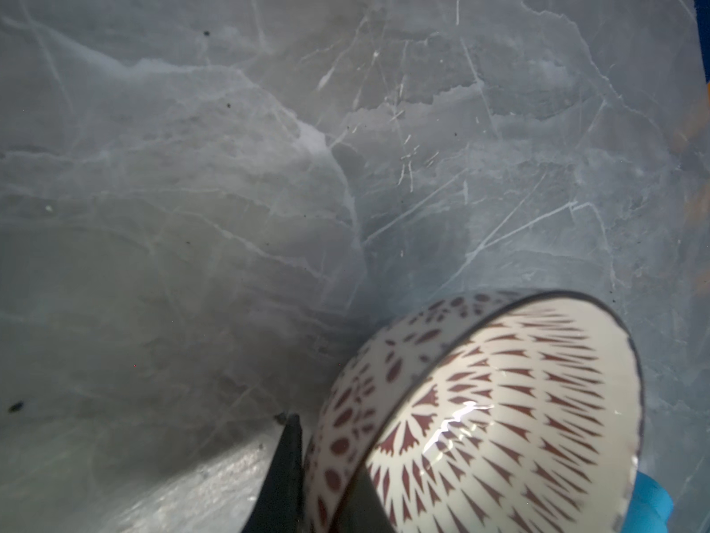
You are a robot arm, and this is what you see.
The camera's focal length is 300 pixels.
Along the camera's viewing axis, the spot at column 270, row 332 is 11.1 centimetres out.
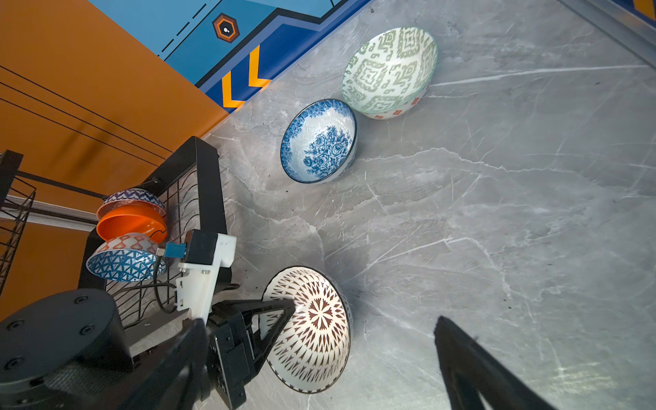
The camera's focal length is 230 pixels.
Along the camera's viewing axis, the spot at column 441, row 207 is 26.4 centimetres out.
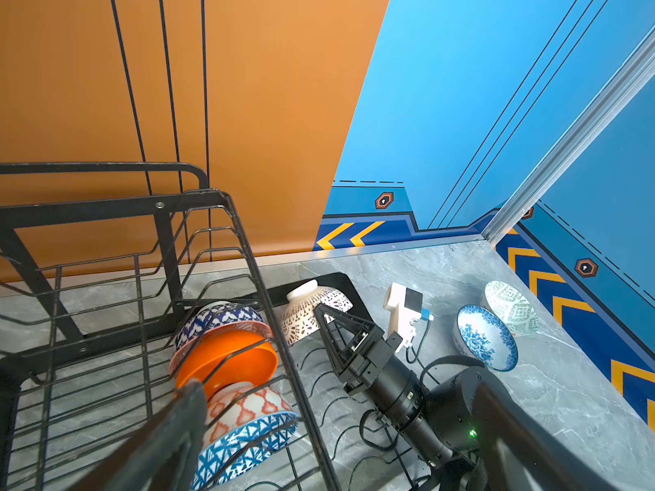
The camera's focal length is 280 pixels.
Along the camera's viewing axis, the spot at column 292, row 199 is 49.2 centimetres out.
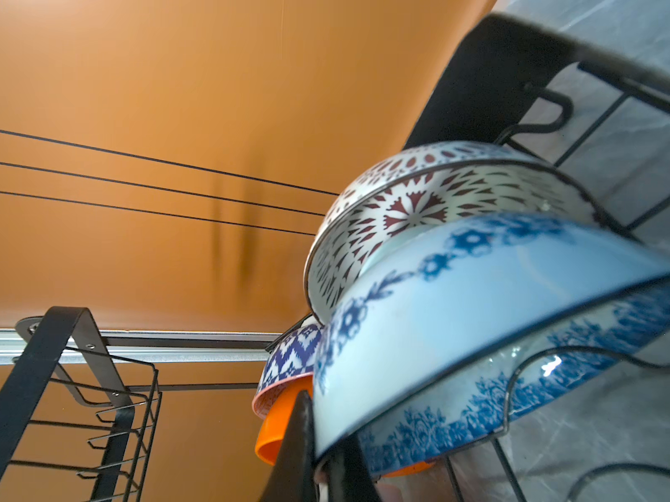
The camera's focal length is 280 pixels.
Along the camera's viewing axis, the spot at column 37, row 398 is 13.7 centimetres out.
